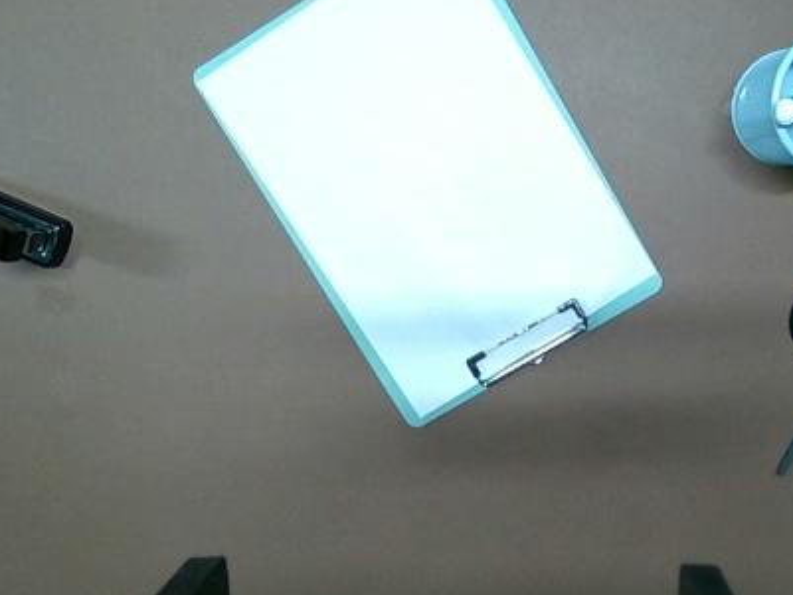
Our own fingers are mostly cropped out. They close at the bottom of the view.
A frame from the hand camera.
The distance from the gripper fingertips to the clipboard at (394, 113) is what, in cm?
44.3cm
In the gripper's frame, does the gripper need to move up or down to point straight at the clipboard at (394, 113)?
up
